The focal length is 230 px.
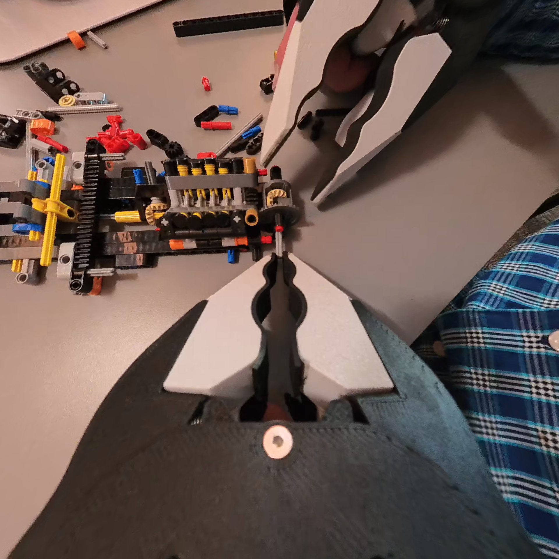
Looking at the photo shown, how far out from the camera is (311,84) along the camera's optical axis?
0.121m

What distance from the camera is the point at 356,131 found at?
0.450 ft

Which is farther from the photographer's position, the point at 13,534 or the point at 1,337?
the point at 1,337

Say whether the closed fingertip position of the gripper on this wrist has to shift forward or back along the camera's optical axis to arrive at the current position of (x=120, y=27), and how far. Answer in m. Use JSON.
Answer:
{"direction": "forward", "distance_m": 0.071}

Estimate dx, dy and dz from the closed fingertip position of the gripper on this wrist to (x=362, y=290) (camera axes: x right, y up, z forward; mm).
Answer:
(54, -22, 2)

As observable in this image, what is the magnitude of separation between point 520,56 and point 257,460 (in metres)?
0.366

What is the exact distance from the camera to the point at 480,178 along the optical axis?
7.05 inches

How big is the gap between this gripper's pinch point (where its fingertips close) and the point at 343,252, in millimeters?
45

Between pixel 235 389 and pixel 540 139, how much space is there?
0.293 meters

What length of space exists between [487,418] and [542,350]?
0.117 ft

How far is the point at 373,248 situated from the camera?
162mm

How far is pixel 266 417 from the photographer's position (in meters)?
0.132

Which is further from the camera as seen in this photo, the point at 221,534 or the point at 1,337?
the point at 1,337

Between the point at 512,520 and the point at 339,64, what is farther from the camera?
the point at 339,64

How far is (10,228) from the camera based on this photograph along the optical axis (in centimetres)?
14.9

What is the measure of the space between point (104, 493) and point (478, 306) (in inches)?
6.34

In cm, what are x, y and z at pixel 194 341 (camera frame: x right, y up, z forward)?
(-2.8, -2.0, 7.7)

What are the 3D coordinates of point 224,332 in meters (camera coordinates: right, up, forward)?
(-0.019, -0.018, 0.080)

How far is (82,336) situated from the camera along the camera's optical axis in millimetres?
144

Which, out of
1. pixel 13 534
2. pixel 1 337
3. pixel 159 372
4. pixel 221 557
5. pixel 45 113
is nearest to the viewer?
pixel 221 557

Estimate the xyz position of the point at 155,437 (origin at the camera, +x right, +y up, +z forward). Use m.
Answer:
(-0.028, -0.036, 0.053)

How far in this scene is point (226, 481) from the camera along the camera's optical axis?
0.143 ft

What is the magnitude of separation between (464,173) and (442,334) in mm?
131

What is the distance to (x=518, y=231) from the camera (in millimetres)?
168

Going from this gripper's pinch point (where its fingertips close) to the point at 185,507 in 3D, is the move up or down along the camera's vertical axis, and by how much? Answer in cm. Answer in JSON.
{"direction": "down", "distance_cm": 5.5}

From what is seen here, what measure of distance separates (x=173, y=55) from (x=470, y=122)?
26.6 cm

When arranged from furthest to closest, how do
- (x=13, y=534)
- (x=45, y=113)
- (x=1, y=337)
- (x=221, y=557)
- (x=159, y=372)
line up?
1. (x=45, y=113)
2. (x=1, y=337)
3. (x=13, y=534)
4. (x=159, y=372)
5. (x=221, y=557)
